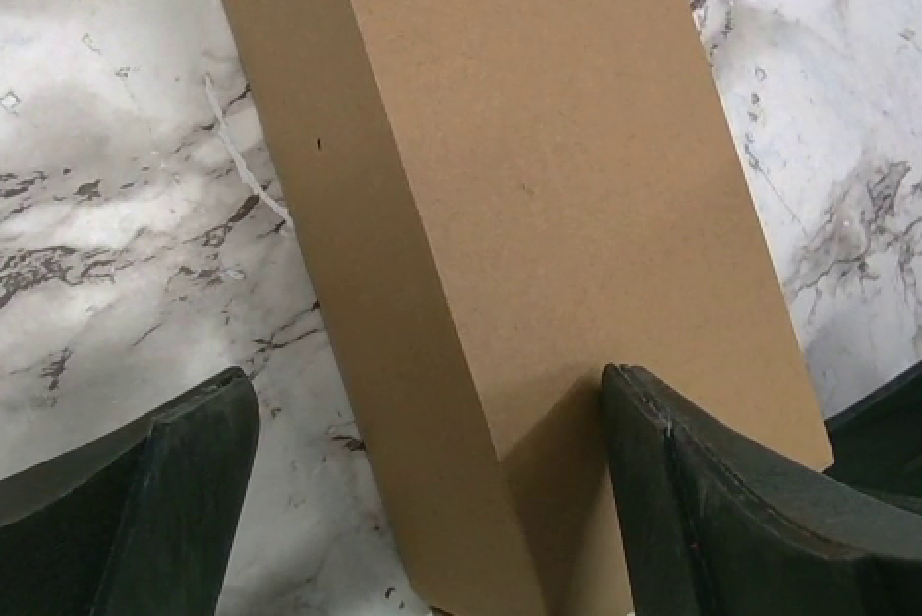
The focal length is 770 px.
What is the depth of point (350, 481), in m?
0.175
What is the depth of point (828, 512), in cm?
7.8
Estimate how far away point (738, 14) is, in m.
0.284
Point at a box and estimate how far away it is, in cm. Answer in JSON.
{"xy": [498, 160], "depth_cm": 14.4}
